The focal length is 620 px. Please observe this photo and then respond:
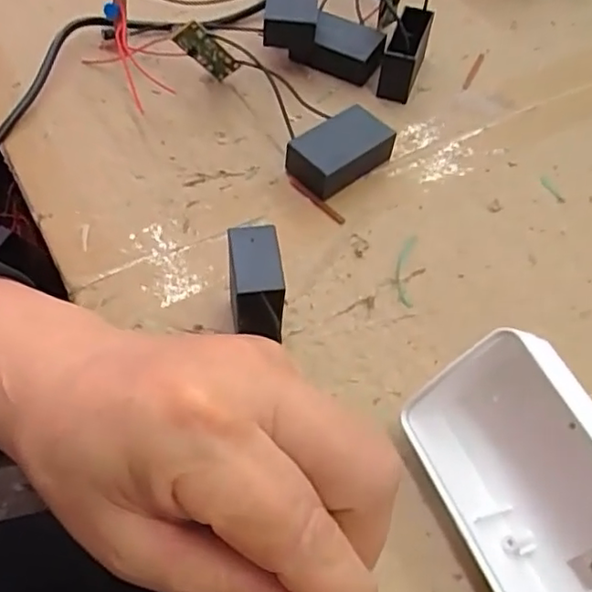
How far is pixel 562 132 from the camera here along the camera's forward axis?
33.3 cm

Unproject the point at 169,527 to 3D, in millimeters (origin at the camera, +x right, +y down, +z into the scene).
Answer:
(-31, 57, 152)

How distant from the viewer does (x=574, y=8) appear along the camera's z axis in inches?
16.25

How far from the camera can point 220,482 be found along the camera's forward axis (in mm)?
135

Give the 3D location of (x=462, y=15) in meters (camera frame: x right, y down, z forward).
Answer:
(0.108, -0.183, 0.403)

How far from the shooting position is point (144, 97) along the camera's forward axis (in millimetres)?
338

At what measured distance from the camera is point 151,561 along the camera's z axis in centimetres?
15.0

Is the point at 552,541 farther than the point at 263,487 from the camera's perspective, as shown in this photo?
Yes

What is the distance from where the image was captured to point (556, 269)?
0.929 ft

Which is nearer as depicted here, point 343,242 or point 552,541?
point 552,541

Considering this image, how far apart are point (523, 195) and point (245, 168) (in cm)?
14.0

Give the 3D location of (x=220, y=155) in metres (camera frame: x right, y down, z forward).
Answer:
(-0.038, -0.071, 0.311)

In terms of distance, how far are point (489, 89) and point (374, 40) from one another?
72mm

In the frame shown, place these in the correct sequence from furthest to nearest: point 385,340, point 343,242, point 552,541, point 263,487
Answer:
point 343,242 → point 385,340 → point 552,541 → point 263,487

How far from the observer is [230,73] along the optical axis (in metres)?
0.34

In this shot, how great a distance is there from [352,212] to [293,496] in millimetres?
179

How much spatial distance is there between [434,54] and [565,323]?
195mm

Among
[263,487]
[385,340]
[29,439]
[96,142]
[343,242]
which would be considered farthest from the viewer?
[96,142]

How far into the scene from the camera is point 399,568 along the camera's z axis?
20.8 cm

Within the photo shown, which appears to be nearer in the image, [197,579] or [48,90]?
[197,579]

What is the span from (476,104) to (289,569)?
11.30 inches

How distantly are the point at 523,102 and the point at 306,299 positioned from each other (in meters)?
0.18

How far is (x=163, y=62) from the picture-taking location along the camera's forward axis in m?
0.35
